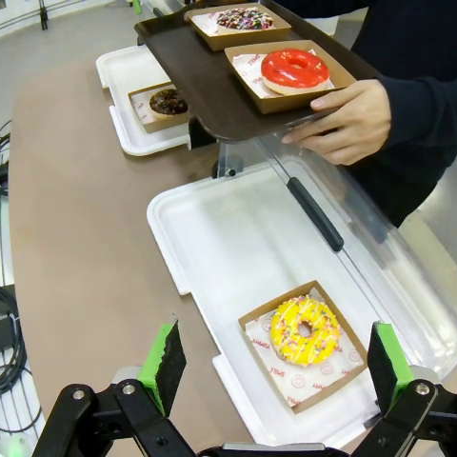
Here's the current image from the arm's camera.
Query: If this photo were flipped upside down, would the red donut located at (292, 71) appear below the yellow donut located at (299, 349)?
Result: yes
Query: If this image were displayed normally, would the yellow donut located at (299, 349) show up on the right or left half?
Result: right
